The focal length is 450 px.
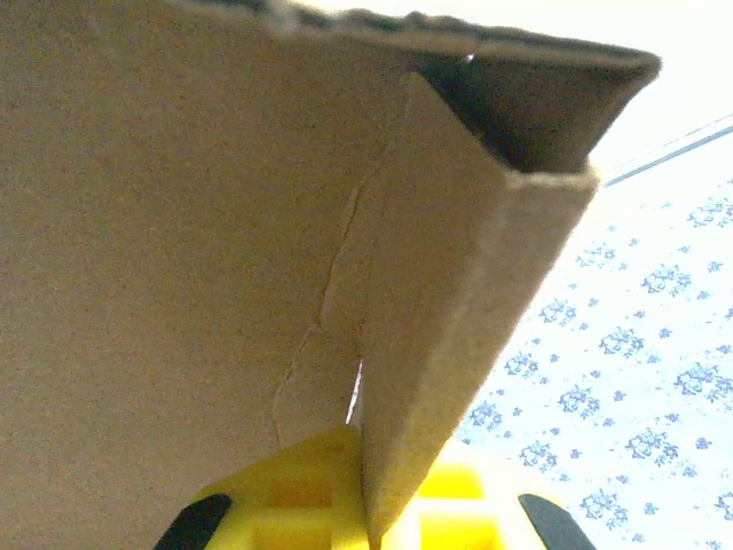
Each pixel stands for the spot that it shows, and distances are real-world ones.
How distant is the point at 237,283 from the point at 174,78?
0.04 m

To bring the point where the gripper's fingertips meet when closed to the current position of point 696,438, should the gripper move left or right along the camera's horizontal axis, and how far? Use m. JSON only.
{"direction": "right", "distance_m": 0.334}

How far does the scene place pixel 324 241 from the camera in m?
0.09

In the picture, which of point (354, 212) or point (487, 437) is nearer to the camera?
point (354, 212)

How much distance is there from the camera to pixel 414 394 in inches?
2.07

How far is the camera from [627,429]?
496 mm

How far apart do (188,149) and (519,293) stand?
0.06 metres

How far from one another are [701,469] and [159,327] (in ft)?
1.78

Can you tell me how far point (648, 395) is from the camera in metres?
0.49

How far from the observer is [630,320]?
0.53 metres

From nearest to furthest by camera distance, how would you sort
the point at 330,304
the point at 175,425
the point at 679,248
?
1. the point at 330,304
2. the point at 175,425
3. the point at 679,248

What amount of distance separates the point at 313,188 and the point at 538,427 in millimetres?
576

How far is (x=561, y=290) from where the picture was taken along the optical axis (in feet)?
1.96

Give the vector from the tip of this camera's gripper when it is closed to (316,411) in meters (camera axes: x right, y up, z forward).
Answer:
(-0.014, 0.001, 0.019)

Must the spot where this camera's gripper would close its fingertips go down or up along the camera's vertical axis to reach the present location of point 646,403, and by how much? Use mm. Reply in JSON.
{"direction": "down", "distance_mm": 107}

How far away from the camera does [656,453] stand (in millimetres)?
471

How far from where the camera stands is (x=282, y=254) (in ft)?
0.29

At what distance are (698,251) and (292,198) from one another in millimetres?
564

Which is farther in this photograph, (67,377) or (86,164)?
(67,377)

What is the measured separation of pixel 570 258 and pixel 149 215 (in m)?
0.60

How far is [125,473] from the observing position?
5.05 inches

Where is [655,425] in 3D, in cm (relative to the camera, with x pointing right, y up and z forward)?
(31.0, -16.2, 47.8)

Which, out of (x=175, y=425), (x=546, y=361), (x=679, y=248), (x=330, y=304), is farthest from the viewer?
(x=546, y=361)

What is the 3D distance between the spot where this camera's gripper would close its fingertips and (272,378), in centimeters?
2.9

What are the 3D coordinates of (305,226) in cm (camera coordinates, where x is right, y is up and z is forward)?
(-1.2, 0.9, 8.5)

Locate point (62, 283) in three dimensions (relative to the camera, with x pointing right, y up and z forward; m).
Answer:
(-0.063, -0.002, 0.092)

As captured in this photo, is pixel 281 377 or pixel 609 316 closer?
pixel 281 377
